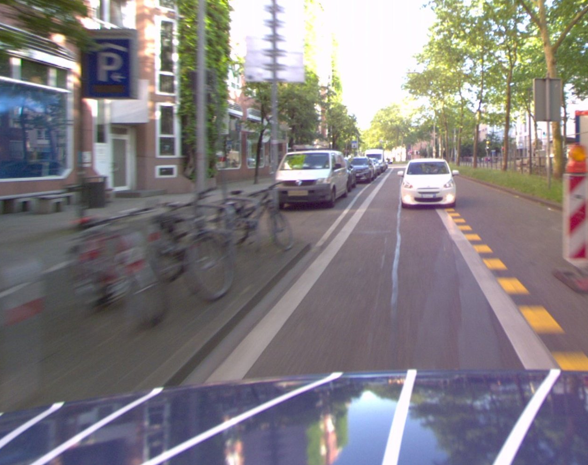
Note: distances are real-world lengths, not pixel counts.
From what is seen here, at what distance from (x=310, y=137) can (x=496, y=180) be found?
1603 cm

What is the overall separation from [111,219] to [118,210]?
6.48 feet

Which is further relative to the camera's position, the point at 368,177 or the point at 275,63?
the point at 368,177

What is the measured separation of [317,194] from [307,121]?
66.4 feet

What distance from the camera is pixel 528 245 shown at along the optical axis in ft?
24.6

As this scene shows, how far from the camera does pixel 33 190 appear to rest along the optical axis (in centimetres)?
1527

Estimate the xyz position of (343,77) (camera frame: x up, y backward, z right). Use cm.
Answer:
(2128, -5700, 707)

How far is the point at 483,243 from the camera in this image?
7.93 m

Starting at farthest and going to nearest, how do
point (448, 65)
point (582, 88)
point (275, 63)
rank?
point (582, 88)
point (448, 65)
point (275, 63)

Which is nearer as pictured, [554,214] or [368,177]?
[554,214]

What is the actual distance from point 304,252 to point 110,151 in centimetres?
1314

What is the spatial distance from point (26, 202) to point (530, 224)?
1392 cm

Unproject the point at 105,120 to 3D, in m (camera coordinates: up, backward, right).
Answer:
(4.27, -17.88, -6.59)

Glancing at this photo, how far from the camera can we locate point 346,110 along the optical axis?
5287cm

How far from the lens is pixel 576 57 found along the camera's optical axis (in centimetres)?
2654

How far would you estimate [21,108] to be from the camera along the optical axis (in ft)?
48.3

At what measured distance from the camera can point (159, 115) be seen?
19.1 metres

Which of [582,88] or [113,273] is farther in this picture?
[582,88]

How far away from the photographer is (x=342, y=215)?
41.5 feet

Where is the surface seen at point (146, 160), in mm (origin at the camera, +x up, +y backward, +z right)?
(3021, -19250, -5537)

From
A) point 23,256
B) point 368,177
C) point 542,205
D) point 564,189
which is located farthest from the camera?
point 368,177

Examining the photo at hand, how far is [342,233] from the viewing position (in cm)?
967

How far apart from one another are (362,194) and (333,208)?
544 cm
